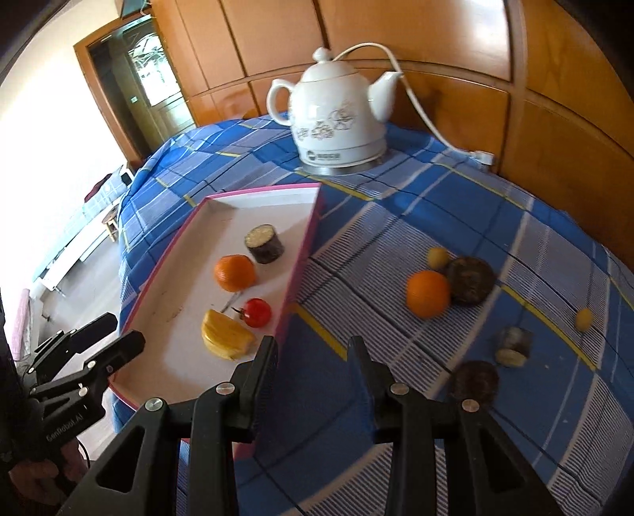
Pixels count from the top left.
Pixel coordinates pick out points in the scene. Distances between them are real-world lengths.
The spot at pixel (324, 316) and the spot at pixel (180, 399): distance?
15.7 centimetres
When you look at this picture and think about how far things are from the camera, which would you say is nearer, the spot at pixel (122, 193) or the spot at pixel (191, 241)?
the spot at pixel (191, 241)
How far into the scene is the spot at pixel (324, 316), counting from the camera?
20.8 centimetres
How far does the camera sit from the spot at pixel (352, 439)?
14.5 centimetres
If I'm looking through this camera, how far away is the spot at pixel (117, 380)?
18.9 centimetres
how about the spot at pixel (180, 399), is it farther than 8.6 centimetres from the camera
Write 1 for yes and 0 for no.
1
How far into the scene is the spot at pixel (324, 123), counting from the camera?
28.0 centimetres
